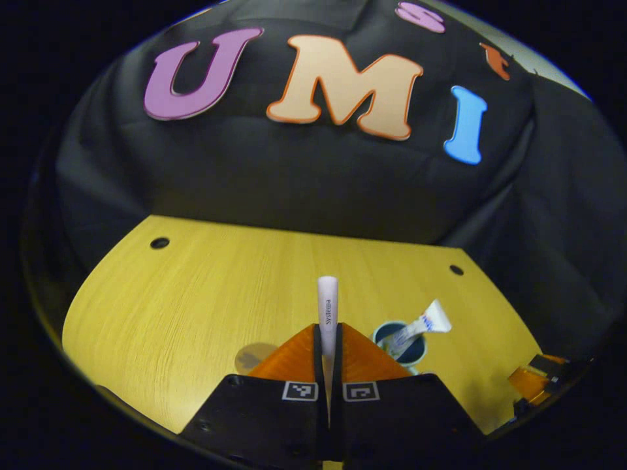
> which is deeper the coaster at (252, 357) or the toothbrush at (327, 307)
Seen from the camera, of the coaster at (252, 357) and the toothbrush at (327, 307) the further one is the coaster.
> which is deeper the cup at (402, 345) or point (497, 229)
Seen from the camera, of the cup at (402, 345) and point (497, 229) the further one is point (497, 229).
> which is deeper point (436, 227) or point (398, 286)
Seen from the camera, of point (436, 227) and point (398, 286) the further one is point (436, 227).
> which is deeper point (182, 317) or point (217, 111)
Seen from the camera, of point (182, 317) and point (217, 111) the further one is point (217, 111).
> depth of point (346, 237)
The scene depth at point (346, 237) is 57.3 centimeters.
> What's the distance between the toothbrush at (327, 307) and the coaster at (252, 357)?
The estimated distance from the coaster at (252, 357) to the toothbrush at (327, 307) is 20.2 centimeters.
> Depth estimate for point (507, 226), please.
The camera is separated from point (507, 226) by 49.4 centimeters.
